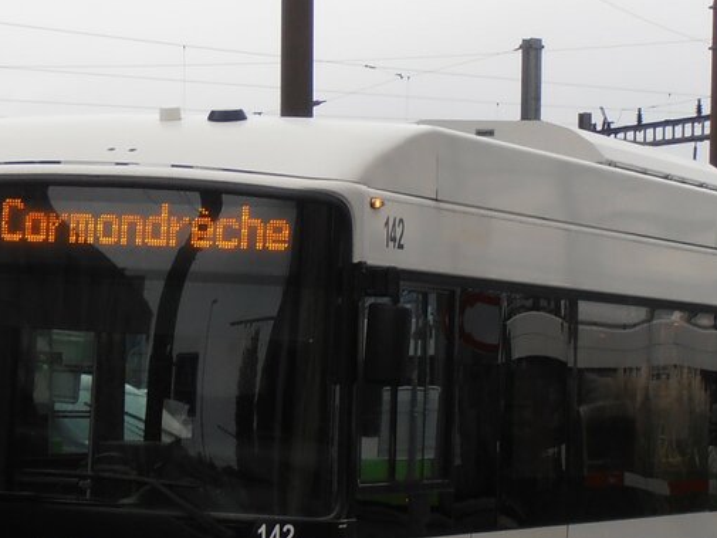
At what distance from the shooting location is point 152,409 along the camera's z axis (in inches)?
390

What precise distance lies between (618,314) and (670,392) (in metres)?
0.93

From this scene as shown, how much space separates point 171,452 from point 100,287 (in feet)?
2.67

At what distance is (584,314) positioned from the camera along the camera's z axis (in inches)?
486

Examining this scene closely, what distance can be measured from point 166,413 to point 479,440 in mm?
1883

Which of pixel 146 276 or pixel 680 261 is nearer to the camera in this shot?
pixel 146 276

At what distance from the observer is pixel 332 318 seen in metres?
9.86

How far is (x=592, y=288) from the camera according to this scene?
12.5 metres

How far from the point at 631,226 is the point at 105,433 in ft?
13.7

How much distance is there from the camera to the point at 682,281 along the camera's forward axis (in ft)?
45.1

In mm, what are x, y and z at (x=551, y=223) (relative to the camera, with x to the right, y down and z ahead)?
(1006, -237, 12027)

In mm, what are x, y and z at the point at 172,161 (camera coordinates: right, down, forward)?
(-825, -479, 10263)

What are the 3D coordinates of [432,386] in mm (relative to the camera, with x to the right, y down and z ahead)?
(341, 544, 10682)

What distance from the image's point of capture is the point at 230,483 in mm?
9812

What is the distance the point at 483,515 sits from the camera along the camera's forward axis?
11.1 meters

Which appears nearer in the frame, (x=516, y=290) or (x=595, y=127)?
(x=516, y=290)

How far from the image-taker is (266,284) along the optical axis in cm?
990

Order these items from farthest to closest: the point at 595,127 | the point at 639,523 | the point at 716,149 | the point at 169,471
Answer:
1. the point at 595,127
2. the point at 716,149
3. the point at 639,523
4. the point at 169,471

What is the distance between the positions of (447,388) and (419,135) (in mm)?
1198

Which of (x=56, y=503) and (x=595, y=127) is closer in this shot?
(x=56, y=503)

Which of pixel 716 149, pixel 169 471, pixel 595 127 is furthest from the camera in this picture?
pixel 595 127

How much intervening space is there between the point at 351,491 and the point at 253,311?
878 millimetres

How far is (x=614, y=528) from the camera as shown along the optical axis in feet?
41.3
